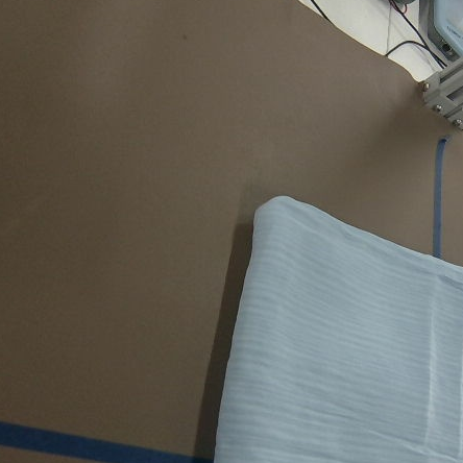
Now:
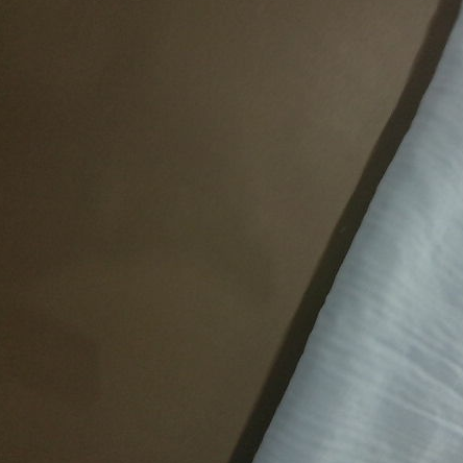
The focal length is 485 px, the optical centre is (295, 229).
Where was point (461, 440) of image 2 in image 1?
out of view
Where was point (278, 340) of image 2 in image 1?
out of view
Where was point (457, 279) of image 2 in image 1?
out of view
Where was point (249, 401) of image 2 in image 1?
out of view
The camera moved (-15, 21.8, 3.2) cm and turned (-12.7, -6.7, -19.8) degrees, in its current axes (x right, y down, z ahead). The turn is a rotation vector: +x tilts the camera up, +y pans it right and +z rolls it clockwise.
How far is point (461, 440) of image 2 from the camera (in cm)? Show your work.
Match in image 1: out of view, so can't triangulate
Estimated depth ≈ 27.9 cm
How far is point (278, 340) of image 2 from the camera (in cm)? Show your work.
Match in image 1: out of view, so can't triangulate
Estimated depth ≈ 21.8 cm
